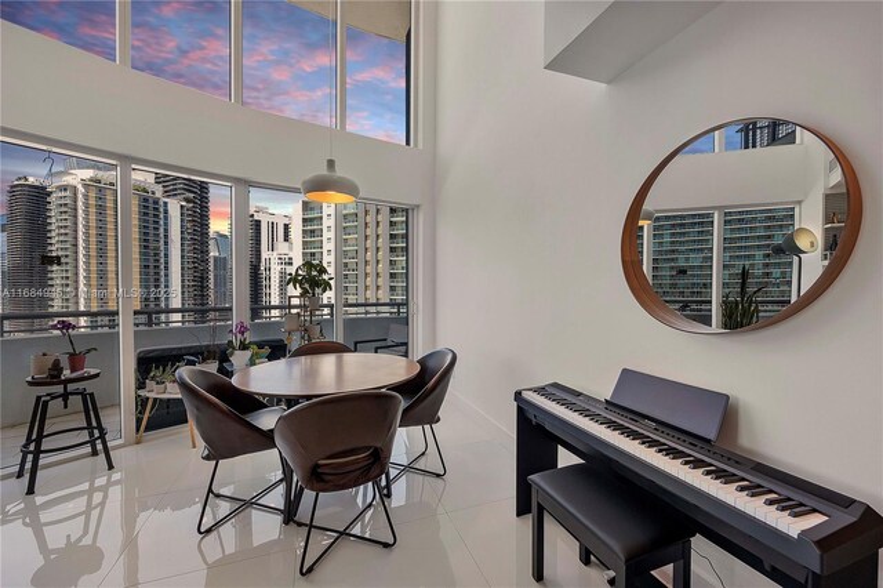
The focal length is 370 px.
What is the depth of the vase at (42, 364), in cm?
263.9
